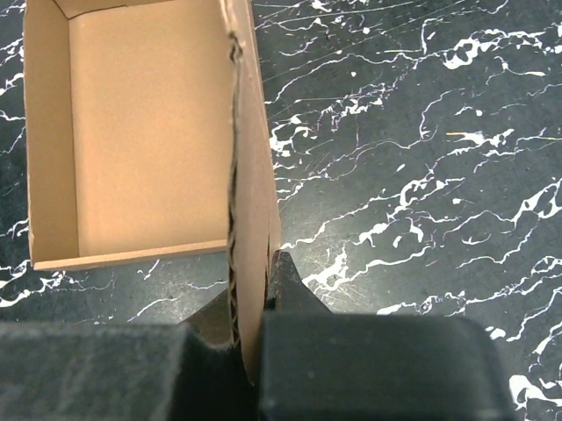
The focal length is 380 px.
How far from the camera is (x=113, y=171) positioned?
1.163 ft

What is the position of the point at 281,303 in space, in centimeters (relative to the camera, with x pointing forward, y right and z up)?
(9.1, 0.0, -2.2)

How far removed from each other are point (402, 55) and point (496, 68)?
0.093 metres

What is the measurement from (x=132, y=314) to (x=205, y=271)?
0.241 feet

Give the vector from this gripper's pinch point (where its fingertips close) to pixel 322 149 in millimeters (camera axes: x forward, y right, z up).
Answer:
(207, 43, 76)

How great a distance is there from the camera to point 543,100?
1.182ft

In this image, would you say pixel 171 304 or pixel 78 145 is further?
pixel 78 145

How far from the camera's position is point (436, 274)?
335 mm

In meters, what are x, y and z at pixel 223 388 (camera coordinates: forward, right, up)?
(0.054, -0.008, -0.026)

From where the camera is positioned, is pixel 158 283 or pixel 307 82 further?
pixel 307 82

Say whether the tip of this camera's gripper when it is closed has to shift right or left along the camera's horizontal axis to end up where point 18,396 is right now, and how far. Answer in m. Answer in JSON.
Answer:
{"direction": "left", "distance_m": 0.016}

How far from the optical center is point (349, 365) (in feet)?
0.100

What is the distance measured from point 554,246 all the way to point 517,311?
70 mm

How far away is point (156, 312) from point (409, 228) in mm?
238

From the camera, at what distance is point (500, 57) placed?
1.208ft

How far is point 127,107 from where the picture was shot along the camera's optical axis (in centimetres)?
36.4

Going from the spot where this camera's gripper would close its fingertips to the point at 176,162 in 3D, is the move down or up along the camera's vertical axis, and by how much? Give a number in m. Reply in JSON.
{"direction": "up", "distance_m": 0.063}

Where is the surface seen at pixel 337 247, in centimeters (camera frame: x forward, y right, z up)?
(34.1, 5.1, -3.4)

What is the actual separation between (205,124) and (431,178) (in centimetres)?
21.6

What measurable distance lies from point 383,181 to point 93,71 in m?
0.296

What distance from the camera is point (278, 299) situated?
9.3 centimetres

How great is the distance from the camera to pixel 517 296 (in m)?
0.331

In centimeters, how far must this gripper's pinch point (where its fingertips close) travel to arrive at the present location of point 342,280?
20.1

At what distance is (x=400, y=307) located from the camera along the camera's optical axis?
33.1cm
